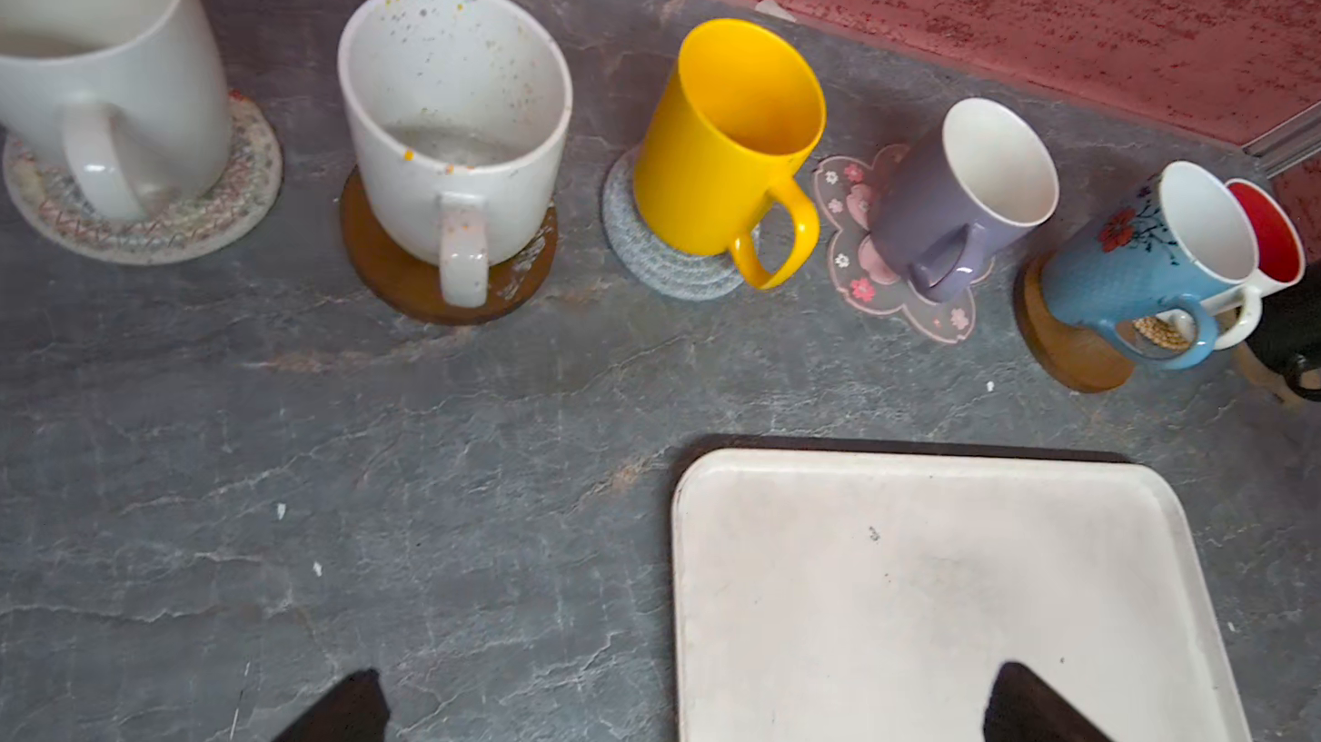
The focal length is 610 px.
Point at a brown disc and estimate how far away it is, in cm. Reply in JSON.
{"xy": [398, 286], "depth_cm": 30.7}
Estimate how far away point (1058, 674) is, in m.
0.370
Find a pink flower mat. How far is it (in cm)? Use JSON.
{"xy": [844, 192], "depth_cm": 44.9}
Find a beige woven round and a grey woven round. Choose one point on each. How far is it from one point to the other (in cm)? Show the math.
Beige woven round: pixel (243, 192), depth ≈ 30.2 cm
Grey woven round: pixel (660, 269), depth ≈ 36.8 cm
Difference in the image plane ≈ 20.5 cm
Depth difference = 36.8 − 30.2 = 6.6 cm
Distance = √(difference in the image plane² + depth difference²) = √(20.5² + 6.6²) = 21.5 cm
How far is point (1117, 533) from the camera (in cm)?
42.2
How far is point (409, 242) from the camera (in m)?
0.285
